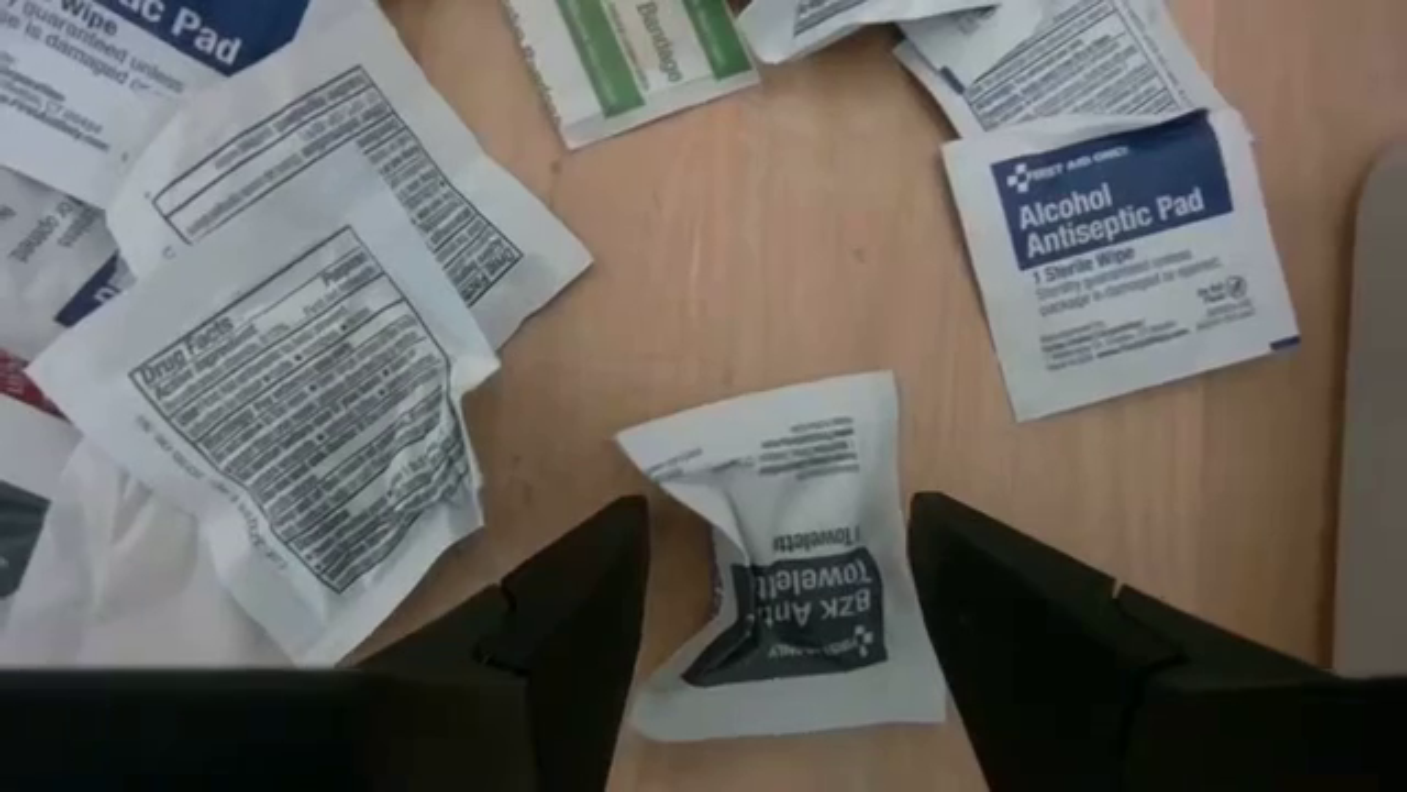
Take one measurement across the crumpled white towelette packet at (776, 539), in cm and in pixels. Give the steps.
Physical size ~ 5.5 cm
Endpoints: (766, 393), (791, 733)
Size in pixels = sqrt((791 - 766)**2 + (733 - 393)**2) = 341 px
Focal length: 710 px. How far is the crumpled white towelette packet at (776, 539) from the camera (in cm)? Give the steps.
Depth = focal length * physical size / size in pixels = 710 * 5.5 / 341 = 11.5 cm
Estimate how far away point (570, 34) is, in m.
0.115
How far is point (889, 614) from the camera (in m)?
0.117
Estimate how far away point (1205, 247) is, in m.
0.122
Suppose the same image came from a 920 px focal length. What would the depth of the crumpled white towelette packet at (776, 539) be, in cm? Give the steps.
Depth = focal length * physical size / size in pixels = 920 * 5.5 / 341 = 14.8 cm
